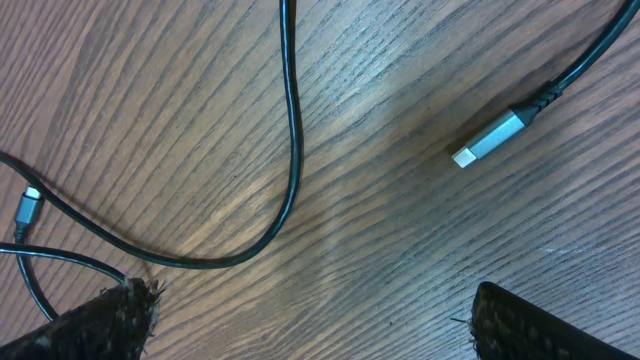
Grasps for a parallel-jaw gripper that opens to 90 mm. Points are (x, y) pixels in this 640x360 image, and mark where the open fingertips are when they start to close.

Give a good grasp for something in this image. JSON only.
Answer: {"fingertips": [[474, 97], [528, 156]]}

